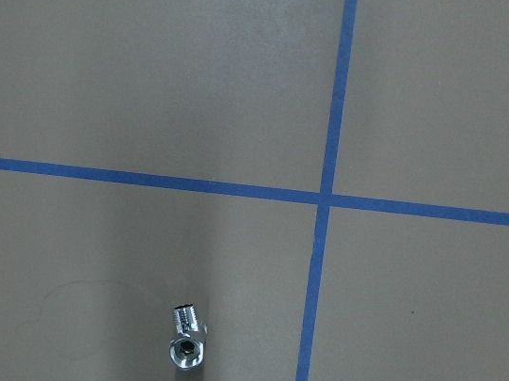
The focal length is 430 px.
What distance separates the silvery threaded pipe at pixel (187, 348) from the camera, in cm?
I'd say 32.8 cm.
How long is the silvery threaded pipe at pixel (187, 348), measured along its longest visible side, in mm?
It's 49 mm long.
